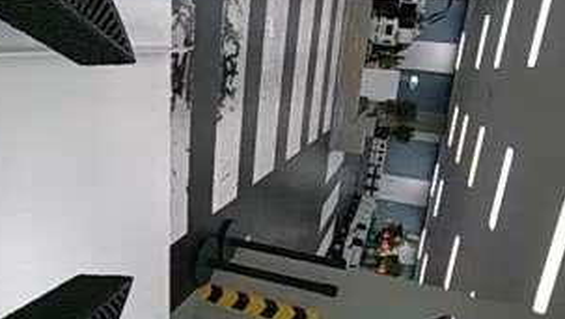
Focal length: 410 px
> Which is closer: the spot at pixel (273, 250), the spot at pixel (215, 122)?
spot at pixel (215, 122)
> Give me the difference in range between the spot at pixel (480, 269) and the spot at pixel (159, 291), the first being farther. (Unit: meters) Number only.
5.53
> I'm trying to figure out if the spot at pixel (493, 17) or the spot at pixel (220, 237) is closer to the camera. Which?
spot at pixel (220, 237)
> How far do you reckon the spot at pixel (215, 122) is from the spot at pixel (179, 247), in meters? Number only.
0.78
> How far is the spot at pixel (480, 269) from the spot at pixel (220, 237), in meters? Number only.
4.96
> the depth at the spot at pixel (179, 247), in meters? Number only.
2.31
